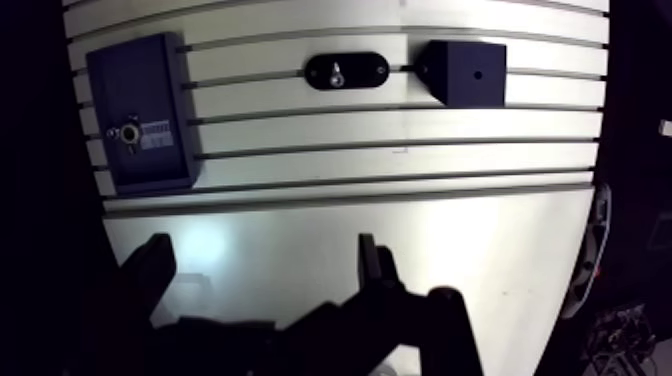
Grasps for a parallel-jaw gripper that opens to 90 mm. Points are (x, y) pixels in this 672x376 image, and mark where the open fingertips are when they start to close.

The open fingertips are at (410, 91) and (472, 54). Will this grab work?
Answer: No

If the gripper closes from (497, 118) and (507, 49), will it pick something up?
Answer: No

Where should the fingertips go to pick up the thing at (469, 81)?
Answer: [[441, 107], [453, 35]]

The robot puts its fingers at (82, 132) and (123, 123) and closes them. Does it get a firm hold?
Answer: No

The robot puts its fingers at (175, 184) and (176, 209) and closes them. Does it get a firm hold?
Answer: No

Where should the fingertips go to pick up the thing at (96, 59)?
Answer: [[166, 100], [197, 94]]

